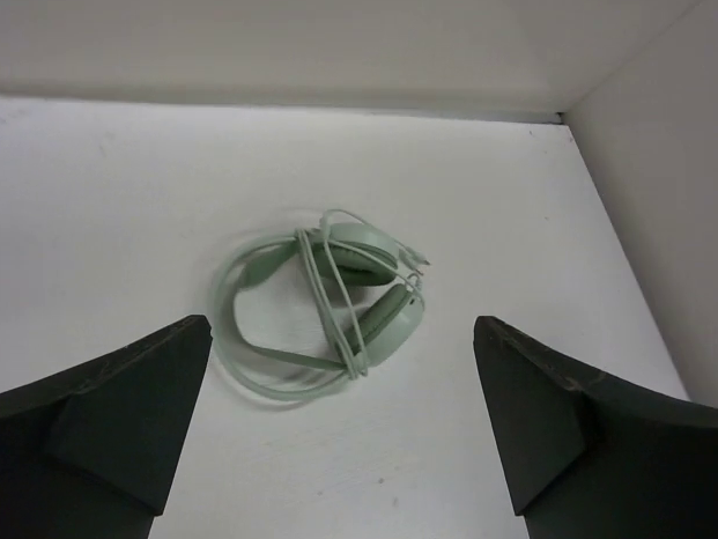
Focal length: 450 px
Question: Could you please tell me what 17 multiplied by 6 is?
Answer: 17 multiplied by 6 is 102.

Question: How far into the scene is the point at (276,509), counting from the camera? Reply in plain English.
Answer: The point at (276,509) is at a depth of 446 mm.

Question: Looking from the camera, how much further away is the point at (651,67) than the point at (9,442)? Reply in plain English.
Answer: Relative to the camera, the point at (651,67) is deeper than the point at (9,442) by 695 mm.

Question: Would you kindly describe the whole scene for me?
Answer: A pair of pale green headphones lies on a plain white surface, with a thin matching cord wound around it. Pale walls meet at a corner in the background, and the two dark fingers of a gripper reach in from the lower left and lower right.

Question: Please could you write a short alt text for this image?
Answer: Pale green corded headphones on a white surface, seen between dark gripper fingers.

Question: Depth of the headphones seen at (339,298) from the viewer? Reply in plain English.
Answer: In camera coordinates, the headphones seen at (339,298) has a depth of 553 mm.

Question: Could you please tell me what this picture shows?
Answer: The picture shows a pair of pale green headphones with their cord wrapped around them, lying on a white surface between two dark gripper fingers.

